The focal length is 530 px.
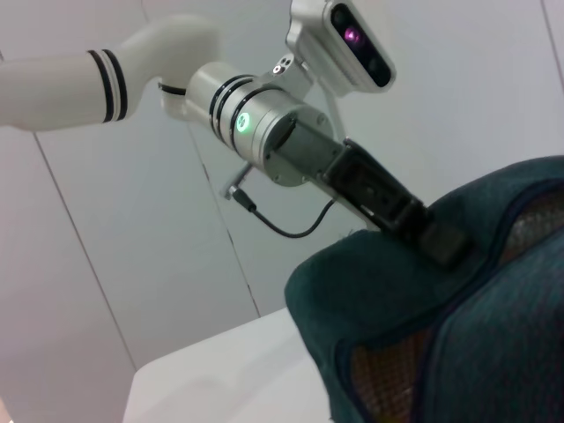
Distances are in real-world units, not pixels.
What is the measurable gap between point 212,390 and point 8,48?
1.05 m

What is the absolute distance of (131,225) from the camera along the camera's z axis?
1.36 m

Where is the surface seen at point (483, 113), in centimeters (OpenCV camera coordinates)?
(27.6, -14.1, 75.9)

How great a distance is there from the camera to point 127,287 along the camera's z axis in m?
1.40

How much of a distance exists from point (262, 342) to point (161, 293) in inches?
31.29

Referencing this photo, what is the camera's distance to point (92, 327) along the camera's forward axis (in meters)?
1.42

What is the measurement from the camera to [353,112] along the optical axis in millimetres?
1189

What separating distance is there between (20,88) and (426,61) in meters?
0.62

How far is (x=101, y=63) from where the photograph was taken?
1.432 feet

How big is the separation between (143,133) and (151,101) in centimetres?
8.0

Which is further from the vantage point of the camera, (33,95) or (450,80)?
(450,80)

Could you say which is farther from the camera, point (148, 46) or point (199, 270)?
point (199, 270)

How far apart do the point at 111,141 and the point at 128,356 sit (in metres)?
0.57

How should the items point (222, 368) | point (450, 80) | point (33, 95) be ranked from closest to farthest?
point (33, 95)
point (222, 368)
point (450, 80)

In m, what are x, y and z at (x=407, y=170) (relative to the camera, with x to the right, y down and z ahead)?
(0.233, -0.083, 1.042)

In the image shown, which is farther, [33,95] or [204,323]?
[204,323]

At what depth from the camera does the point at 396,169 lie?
1.09 metres

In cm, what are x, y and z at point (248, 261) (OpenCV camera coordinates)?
(-10.6, 12.7, 141.0)

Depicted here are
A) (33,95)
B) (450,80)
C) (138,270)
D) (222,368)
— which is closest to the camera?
(33,95)

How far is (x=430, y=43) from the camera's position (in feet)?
2.68

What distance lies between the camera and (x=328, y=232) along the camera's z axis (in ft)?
4.62

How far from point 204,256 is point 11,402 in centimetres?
65.8

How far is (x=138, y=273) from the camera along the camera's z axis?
139.6 cm
